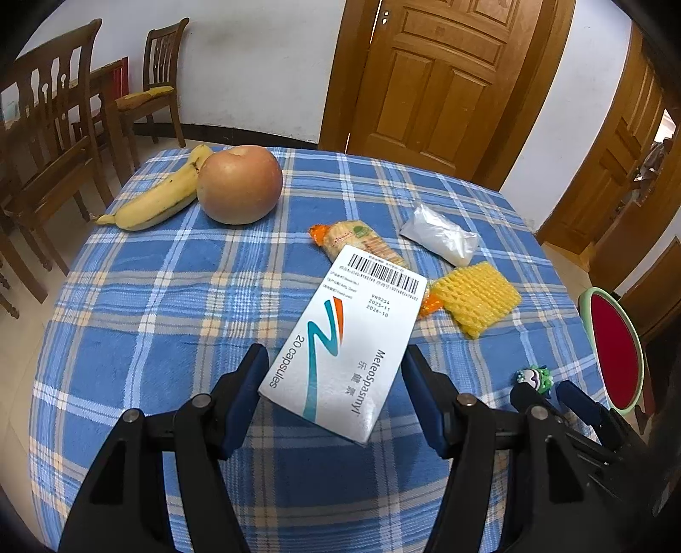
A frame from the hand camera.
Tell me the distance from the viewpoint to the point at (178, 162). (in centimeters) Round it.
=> approximately 26 cm
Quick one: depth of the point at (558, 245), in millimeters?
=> approximately 1413 mm
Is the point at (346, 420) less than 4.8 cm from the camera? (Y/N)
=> N
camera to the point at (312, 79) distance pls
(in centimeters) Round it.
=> approximately 99 cm
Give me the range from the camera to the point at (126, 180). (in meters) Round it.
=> approximately 0.88 m
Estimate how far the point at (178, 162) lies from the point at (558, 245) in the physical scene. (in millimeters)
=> approximately 2175 mm
